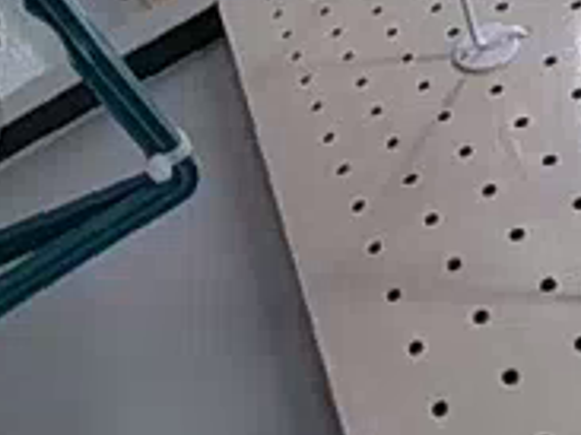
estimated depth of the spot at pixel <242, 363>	35 cm
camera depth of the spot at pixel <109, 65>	21 cm
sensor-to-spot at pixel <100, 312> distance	42 cm
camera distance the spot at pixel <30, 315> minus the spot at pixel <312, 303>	14 cm
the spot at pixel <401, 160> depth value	34 cm
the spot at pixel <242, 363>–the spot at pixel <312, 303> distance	6 cm
